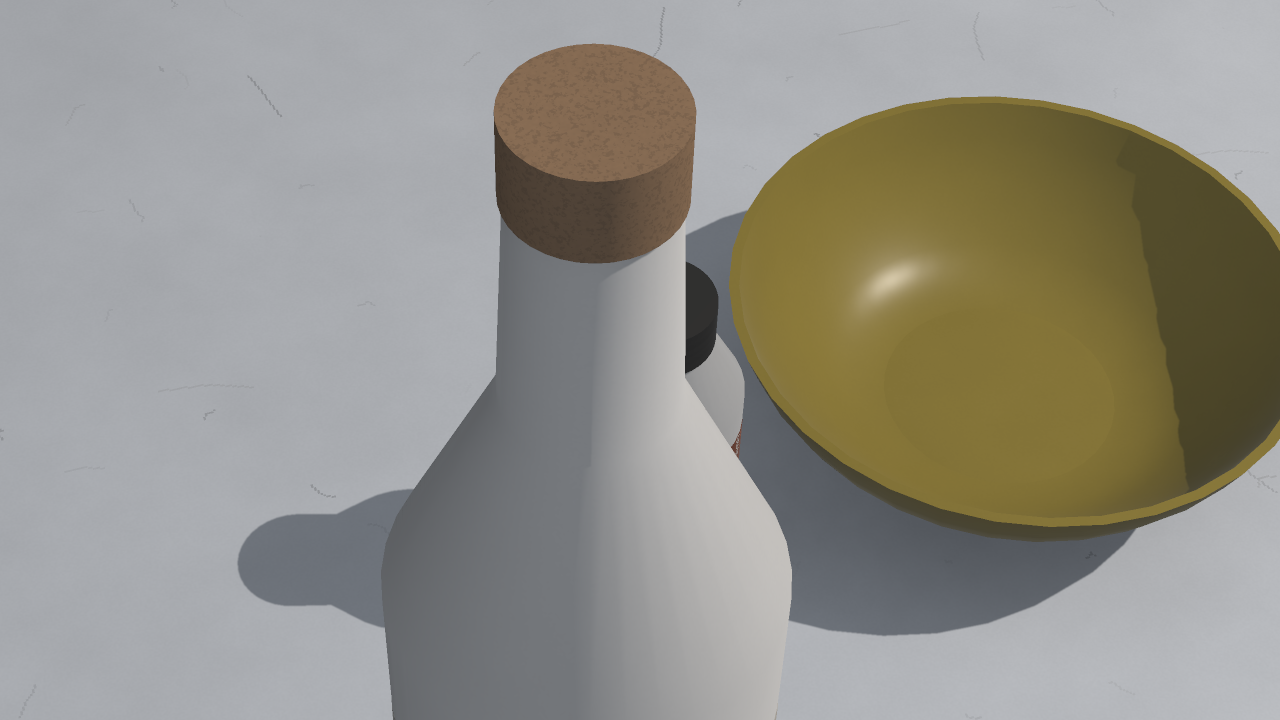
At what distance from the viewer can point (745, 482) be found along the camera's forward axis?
0.418m

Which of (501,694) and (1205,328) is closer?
(501,694)

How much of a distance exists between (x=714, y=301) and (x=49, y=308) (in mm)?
243

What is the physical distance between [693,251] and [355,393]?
0.394 feet

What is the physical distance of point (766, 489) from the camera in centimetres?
68.1

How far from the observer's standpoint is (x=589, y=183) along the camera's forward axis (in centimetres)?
33.5

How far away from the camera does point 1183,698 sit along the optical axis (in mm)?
637

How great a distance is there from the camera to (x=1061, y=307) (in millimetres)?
726

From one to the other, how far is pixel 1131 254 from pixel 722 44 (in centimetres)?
17.0

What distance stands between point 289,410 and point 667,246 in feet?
1.184

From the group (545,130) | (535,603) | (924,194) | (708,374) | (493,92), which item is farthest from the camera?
(493,92)

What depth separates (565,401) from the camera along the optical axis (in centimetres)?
37.1

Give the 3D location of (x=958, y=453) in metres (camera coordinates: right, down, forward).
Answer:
(0.094, 0.028, 0.687)

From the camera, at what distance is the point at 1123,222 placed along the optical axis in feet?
2.376

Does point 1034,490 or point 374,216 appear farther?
point 374,216

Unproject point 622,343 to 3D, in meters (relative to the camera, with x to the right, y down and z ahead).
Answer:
(-0.003, -0.003, 0.362)

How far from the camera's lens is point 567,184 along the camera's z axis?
1.102 ft
